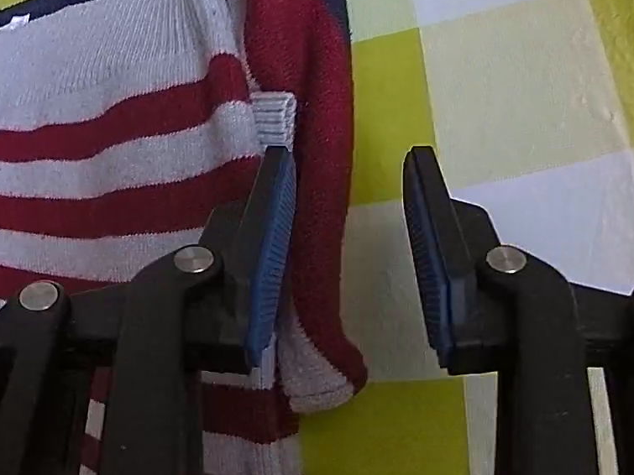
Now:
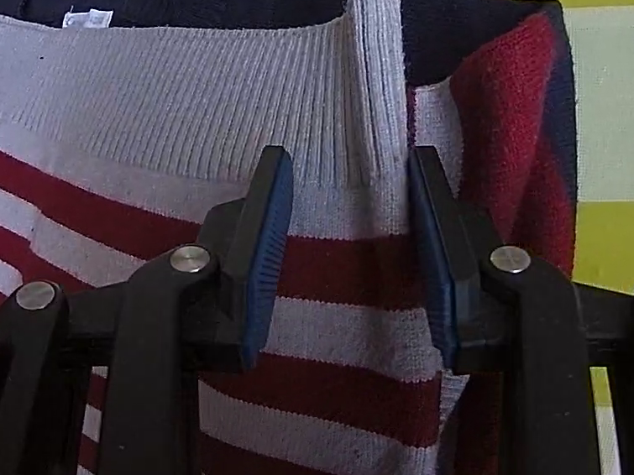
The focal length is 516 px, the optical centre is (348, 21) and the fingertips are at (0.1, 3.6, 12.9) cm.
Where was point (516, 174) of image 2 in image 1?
[291, 17]
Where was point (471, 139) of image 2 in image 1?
[253, 0]
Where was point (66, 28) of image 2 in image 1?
out of view
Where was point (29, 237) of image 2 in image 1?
out of view
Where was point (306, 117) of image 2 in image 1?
[163, 28]
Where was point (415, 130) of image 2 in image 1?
[231, 14]
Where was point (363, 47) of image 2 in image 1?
out of view
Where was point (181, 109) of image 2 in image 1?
[81, 57]
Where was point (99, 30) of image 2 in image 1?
[20, 27]
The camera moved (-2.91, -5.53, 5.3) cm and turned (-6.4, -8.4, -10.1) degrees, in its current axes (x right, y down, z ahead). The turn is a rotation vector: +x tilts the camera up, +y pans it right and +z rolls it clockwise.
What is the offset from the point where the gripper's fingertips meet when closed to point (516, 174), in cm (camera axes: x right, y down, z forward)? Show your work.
Same point in image 1: (291, 17)
Lens distortion: large, but it mostly cancels out here
Corrected for the turn = (291, 17) rotated by (6.4, 8.4, 10.1) degrees = (373, -44)
Shift in y = -44 - 174 = -218 px
Pixels from centre = -44 - 21 = -65 px
Depth = (focal length × move down - pixels from centre × move ahead) / shift = (516 × (-5.53) - (-65) × 5.3) / (-218) = (-2853.48 - (-344.5)) / (-218) = -2508.98 / (-218) = 11.5 cm
Right of the camera ≈ 4.0 cm
Down from the camera ≈ 3.6 cm
From the fingertips = (right, down, depth) - fingertips = (4.0, 3.6, 11.5) - (0.1, 3.6, 12.9) = (3.9, 0.0, -1.4) cm
Would the fingertips close on that exact spot? maybe
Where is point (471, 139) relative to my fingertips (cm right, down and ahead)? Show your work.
Same point in image 1: (253, 0)
Lens distortion: small
Corrected for the turn = (253, 0) rotated by (6.4, 8.4, 10.1) degrees = (339, -67)
Shift in y = -67 - 139 = -206 px
Pixels from centre = -67 - 21 = -88 px
Depth = (focal length × move down - pixels from centre × move ahead) / shift = (516 × (-5.53) - (-88) × 5.3) / (-206) = (-2853.48 - (-466.4)) / (-206) = -2387.08 / (-206) = 11.6 cm
Right of the camera ≈ 2.9 cm
Down from the camera ≈ 2.8 cm
From the fingertips = (right, down, depth) - fingertips = (2.9, 2.8, 11.6) - (0.1, 3.6, 12.9) = (2.8, -0.8, -1.3) cm
Would the fingertips close on that exact spot? maybe
